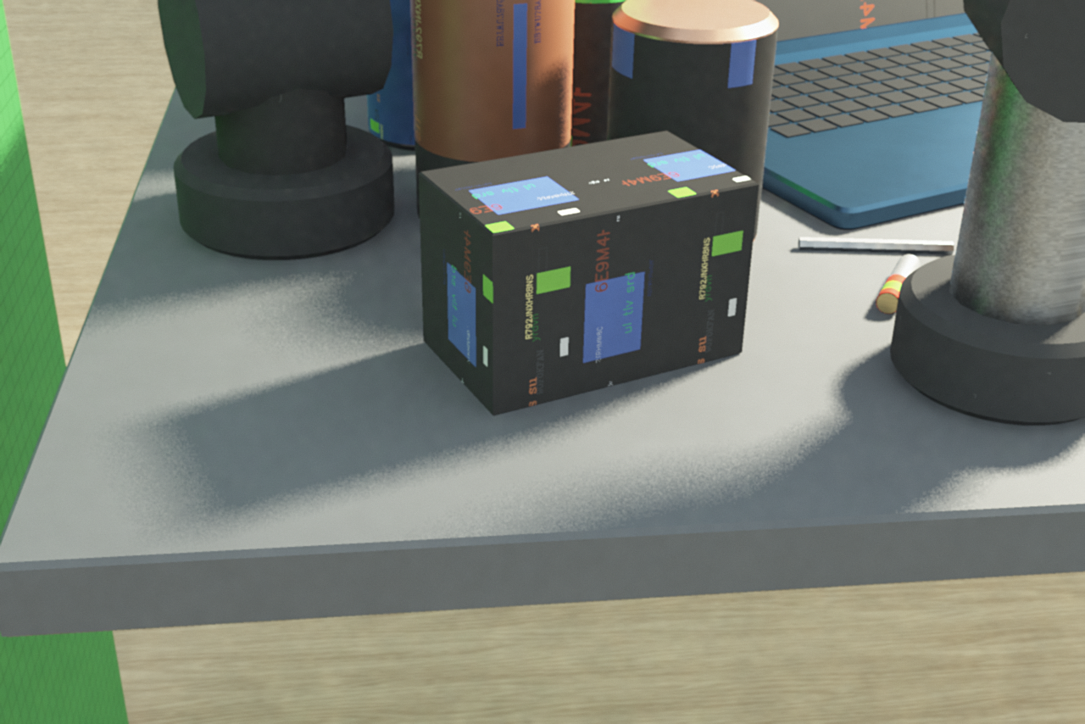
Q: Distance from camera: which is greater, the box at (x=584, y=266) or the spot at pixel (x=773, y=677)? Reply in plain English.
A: As for the box at (x=584, y=266) and the spot at pixel (x=773, y=677), the farther away is the spot at pixel (x=773, y=677).
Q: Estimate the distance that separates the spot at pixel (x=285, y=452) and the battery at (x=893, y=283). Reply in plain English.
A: The distance of the spot at pixel (x=285, y=452) from the battery at (x=893, y=283) is about 27.6 cm.
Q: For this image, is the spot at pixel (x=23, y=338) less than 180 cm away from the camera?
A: yes
